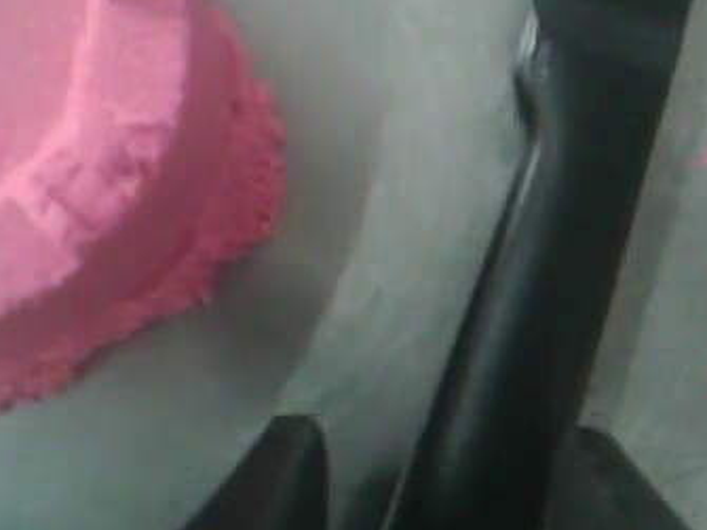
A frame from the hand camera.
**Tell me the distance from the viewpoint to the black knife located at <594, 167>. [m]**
0.129

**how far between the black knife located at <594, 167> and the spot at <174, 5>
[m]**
0.054

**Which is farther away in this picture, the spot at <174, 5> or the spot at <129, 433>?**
spot at <129, 433>

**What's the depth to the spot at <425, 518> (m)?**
0.122

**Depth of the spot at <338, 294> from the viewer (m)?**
0.137

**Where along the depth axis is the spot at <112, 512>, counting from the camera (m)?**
0.134

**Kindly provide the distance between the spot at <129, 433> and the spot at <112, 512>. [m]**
0.010

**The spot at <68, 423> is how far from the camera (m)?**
0.136

